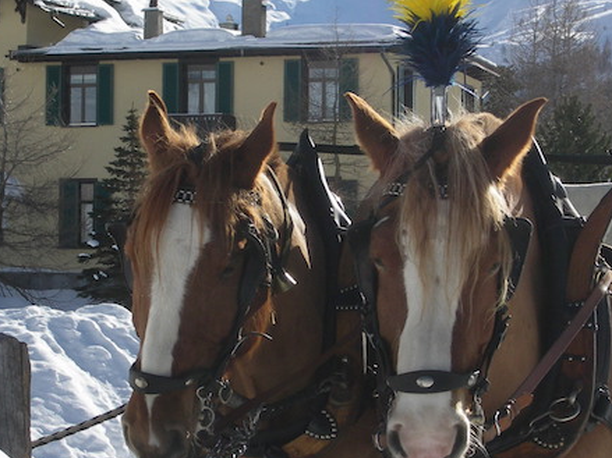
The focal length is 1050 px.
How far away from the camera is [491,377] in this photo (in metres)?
2.70

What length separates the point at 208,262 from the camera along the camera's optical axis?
285 centimetres

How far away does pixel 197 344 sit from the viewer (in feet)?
9.20

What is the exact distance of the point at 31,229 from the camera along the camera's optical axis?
26.4m

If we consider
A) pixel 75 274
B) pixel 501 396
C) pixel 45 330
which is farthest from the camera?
pixel 75 274

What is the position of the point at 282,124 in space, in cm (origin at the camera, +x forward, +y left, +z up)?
(2556, 58, 254)

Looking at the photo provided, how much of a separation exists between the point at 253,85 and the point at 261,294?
23629mm

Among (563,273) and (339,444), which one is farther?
(339,444)

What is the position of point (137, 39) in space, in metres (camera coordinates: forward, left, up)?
(27.25, 4.39, 4.93)

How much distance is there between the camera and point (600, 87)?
38286 mm

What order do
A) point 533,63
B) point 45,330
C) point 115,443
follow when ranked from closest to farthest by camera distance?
point 115,443, point 45,330, point 533,63

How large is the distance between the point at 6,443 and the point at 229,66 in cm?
2236

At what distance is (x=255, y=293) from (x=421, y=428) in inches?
29.8

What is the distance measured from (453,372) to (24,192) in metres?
24.8

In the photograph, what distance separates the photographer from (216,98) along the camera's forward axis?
2645 cm

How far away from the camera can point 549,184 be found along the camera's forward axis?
3.03m

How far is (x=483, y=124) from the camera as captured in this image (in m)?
2.98

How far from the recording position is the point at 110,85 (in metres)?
27.0

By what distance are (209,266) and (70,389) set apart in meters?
5.91

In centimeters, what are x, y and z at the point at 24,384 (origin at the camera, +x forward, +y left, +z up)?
(467, 126, -70)

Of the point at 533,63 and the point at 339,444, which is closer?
the point at 339,444

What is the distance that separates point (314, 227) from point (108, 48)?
79.0 feet

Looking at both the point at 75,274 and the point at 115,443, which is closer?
the point at 115,443
